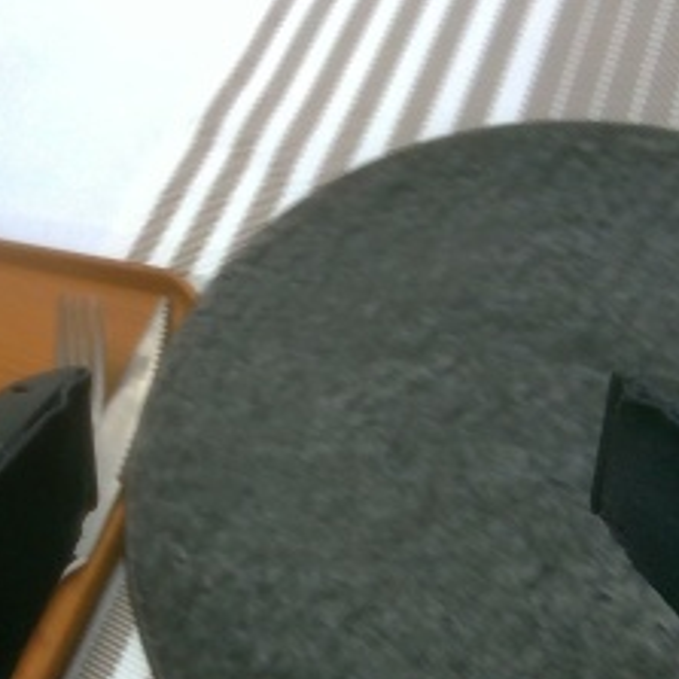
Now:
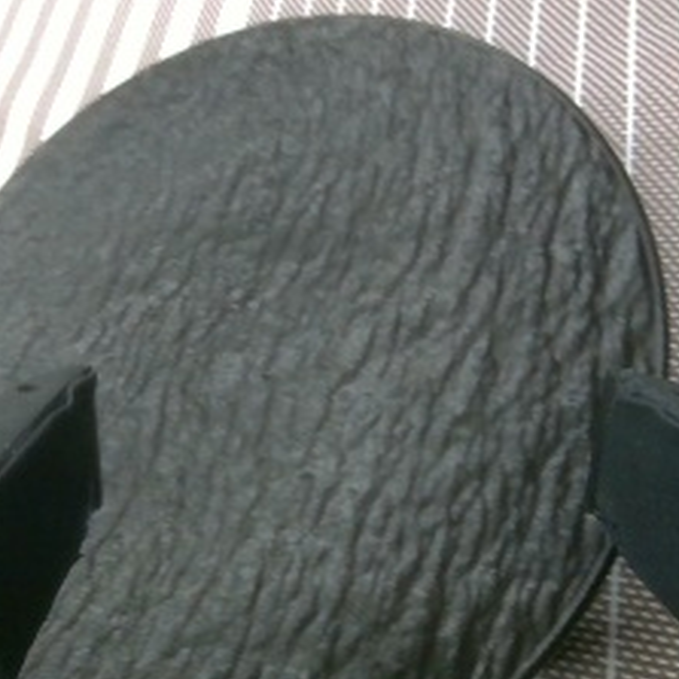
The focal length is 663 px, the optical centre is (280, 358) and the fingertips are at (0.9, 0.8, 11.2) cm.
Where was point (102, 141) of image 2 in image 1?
[381, 199]
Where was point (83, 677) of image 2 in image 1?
out of view
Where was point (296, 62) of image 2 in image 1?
[610, 165]
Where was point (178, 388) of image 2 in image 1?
[450, 469]
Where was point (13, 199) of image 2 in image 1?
[282, 236]
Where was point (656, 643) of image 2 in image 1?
out of view
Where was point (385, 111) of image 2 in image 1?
out of view
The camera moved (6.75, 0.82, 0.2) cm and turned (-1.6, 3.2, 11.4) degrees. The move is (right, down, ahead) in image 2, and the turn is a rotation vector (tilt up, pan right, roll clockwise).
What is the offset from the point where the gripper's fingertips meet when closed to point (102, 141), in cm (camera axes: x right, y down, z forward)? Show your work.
Match in image 1: (381, 199)
Lens distortion: small
With the camera's turn undone = (381, 199) rotated by (1.6, -3.2, -11.4) degrees = (309, 167)
Disparity in x = 309 − 102 = 207 px
Pixels from centre = 309 − 280 = 29 px
Depth = (focal length × move right − pixels from centre × move ahead) / disparity = (663 × 6.75 − 29 × 0.2) / 207 = (4475.25 − 5.8) / 207 = 4469.45 / 207 = 21.6 cm
Right of the camera = (x − centre x) × depth / focal length = (102 − 280) × 21.6 / 663 = -5.8 cm
Down from the camera = (y − centre y) × depth / focal length = (141 − 358) × 21.6 / 663 = -7.1 cm
Offset = (right, down, depth) − fingertips = (-5.8, -7.1, 21.6) − (0.9, 0.8, 11.2) = (-6.7, -7.9, 10.4) cm
Between the fingers? no
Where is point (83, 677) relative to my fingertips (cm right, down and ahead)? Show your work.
Match in image 1: out of view, so can't triangulate
Depth ≈ 15.0 cm
Right of the camera = (x − centre x) × depth / focal length = (83 − 280) × 15.0 / 663 = -4.5 cm
Down from the camera = (y − centre y) × depth / focal length = (677 − 358) × 15.0 / 663 = 7.2 cm
Offset = (right, down, depth) − fingertips = (-4.5, 7.2, 15.0) − (0.9, 0.8, 11.2) = (-5.4, 6.4, 3.8) cm
Between the fingers? no
